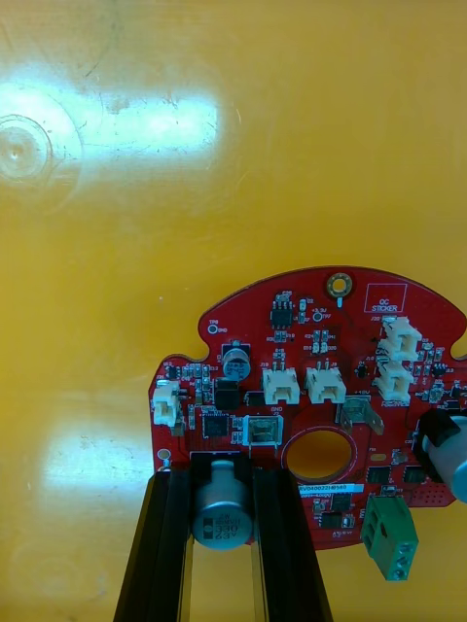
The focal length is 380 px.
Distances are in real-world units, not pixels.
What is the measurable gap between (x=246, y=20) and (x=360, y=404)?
4.35 inches

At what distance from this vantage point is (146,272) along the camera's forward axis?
117mm

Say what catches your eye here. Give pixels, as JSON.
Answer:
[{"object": "silver cylinder", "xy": [222, 511]}]

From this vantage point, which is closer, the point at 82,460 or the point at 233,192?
the point at 233,192

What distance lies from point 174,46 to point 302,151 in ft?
0.149

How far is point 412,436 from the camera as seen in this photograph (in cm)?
11.2

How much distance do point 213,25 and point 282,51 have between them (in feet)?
0.066

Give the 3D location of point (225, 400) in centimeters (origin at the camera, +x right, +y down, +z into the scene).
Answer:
(0.0, 2.7, 10.3)

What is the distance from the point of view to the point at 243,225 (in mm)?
114

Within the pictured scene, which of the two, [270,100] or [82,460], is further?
[82,460]

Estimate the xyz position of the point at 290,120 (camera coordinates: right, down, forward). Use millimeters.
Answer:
(19, -51, 108)

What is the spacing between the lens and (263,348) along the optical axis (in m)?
0.103

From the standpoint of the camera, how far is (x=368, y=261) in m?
0.116

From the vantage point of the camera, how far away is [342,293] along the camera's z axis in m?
0.098

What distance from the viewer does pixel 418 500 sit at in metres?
0.119

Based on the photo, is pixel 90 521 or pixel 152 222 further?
pixel 90 521

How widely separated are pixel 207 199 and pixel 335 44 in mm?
54

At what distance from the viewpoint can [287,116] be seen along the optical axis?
0.107 meters
